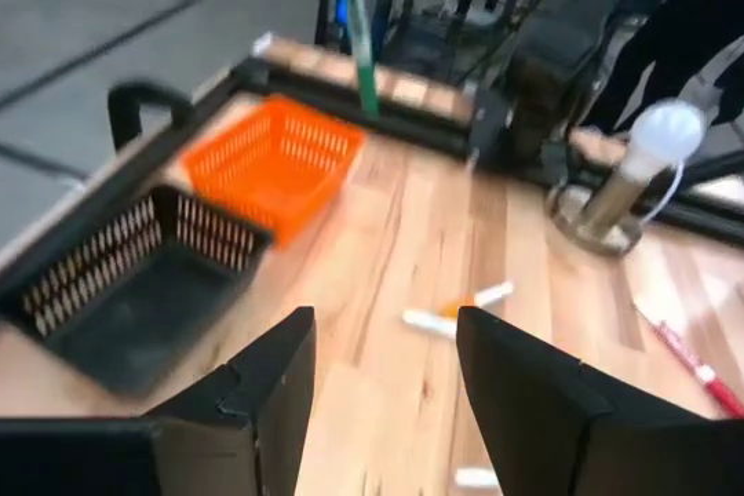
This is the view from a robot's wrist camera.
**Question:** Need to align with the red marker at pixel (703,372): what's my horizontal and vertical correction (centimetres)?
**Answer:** right by 29.5 and down by 17.3

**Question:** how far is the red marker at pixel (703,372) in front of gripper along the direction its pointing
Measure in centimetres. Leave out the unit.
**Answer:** 22.8

